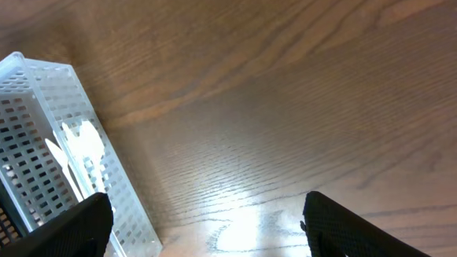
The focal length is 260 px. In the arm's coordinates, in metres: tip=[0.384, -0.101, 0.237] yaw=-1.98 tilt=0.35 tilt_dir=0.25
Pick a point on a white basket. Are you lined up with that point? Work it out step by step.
White basket: at (24, 101)
Going straight down, the gripper lands at: (245, 117)
Error right in the picture ≈ -0.344 m
Error up in the picture ≈ 0.014 m
Picture right, in the arm's axes = (cos(yaw), sin(yaw)) = (cos(-1.98), sin(-1.98)) = (-0.398, -0.917)
Picture up, in the arm's axes = (-sin(yaw), cos(yaw)) = (0.917, -0.398)
Move = error right × picture right + error up × picture up = -0.344 × (-0.398, -0.917) + 0.014 × (0.917, -0.398) = (0.150, 0.310) m
Target = tip + move = (0.384, -0.101) + (0.150, 0.310) = (0.534, 0.209) m
Length of the move = √(0.150² + 0.310²) = 0.344 m
Lined up (within 0.02 m)? 0.344 ≥ 0.02, so no
